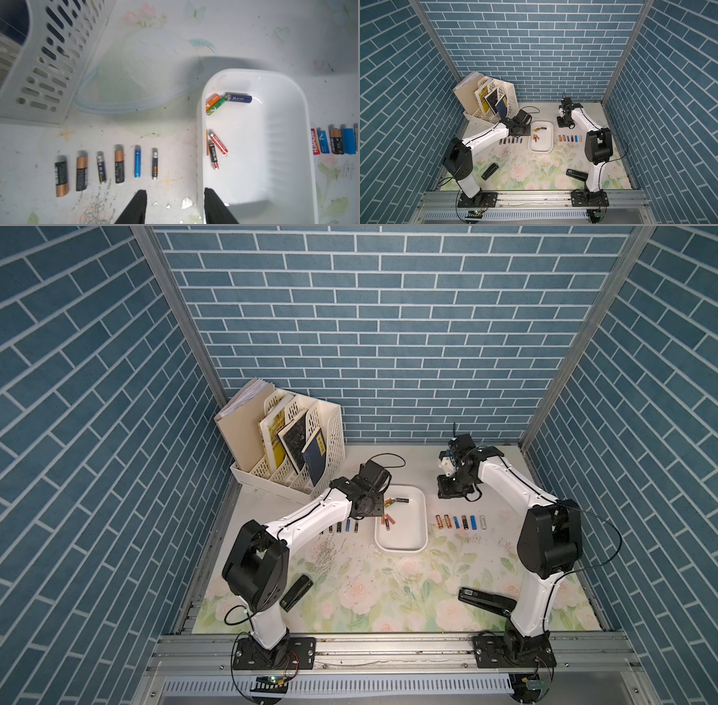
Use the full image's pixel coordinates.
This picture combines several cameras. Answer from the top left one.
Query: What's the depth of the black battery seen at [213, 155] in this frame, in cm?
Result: approx. 21.8 centimetres
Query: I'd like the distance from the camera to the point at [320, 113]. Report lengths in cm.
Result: approx. 26.1 centimetres
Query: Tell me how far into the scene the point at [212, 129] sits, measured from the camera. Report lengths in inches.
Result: approx. 8.9 inches
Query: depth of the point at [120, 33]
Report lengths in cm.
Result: approx. 22.9 centimetres
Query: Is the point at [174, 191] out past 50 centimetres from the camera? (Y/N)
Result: N
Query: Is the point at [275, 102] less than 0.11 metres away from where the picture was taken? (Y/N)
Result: N
